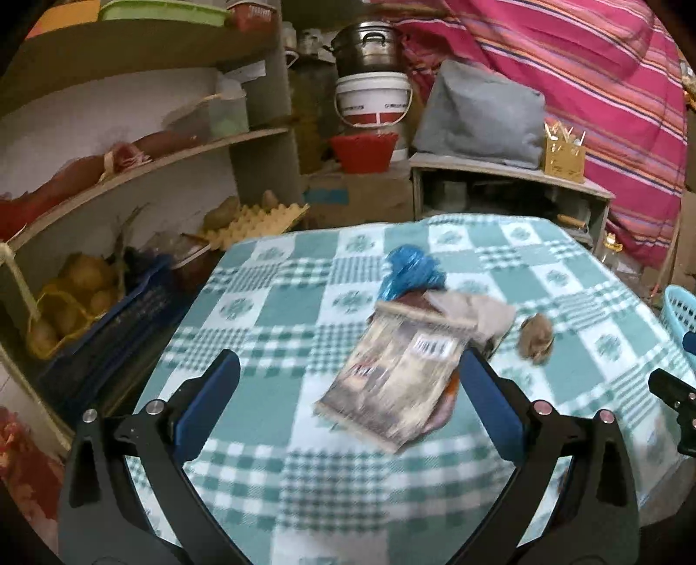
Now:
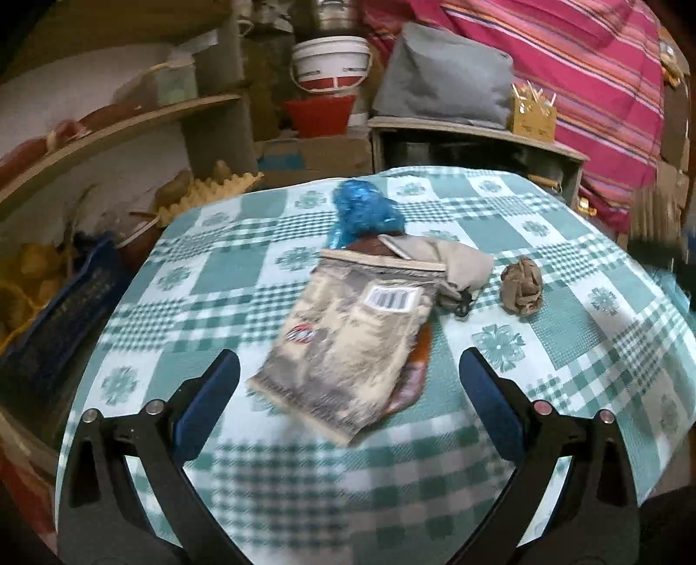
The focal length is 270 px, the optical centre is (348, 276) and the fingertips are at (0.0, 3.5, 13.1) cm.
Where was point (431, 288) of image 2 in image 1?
[464, 339]
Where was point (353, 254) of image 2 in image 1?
[403, 308]
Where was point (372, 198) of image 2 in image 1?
[421, 262]
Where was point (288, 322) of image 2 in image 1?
[350, 360]
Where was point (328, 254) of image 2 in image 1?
[382, 307]
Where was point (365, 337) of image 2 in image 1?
[412, 376]
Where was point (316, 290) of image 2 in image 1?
[373, 336]
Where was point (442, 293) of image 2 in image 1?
[472, 342]
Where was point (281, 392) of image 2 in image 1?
[343, 413]
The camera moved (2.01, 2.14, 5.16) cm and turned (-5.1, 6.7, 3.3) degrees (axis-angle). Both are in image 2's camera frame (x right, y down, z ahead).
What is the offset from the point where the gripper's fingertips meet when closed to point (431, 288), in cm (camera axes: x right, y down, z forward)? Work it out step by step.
In image 1: (464, 339)
Lens distortion: too large to triangulate
Estimated depth ≈ 15.9 cm
Right of the camera ≈ 5.1 cm
Down from the camera ≈ 0.7 cm
Offset = (right, down, depth) − fingertips = (5.1, 0.7, 15.9) − (0.0, 3.5, 13.1) = (5.1, -2.8, 2.8) cm
Would the fingertips close on that exact spot? no
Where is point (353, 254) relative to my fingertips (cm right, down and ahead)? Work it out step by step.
In image 1: (403, 308)
Lens distortion: small
Corrected for the turn = (403, 308) rotated by (5.1, -6.7, -3.3) degrees = (372, 281)
Disparity in y = 281 − 254 = 27 px
Pixels from centre = 281 − 276 = 5 px
Depth = (focal length × move down − pixels from centre × move ahead) / disparity = (270 × 2.14 − 5 × 5.16) / 27 = (577.8 − 25.8) / 27 = 552 / 27 = 20.4 cm
Right of the camera = (x − centre x) × depth / focal length = (353 − 348) × 20.4 / 270 = 0.4 cm
Down from the camera = (y − centre y) × depth / focal length = (254 − 276) × 20.4 / 270 = -1.7 cm
Offset = (right, down, depth) − fingertips = (0.4, -1.7, 20.4) − (0.0, 3.5, 13.1) = (0.4, -5.2, 7.3) cm
Would the fingertips close on that exact spot? no
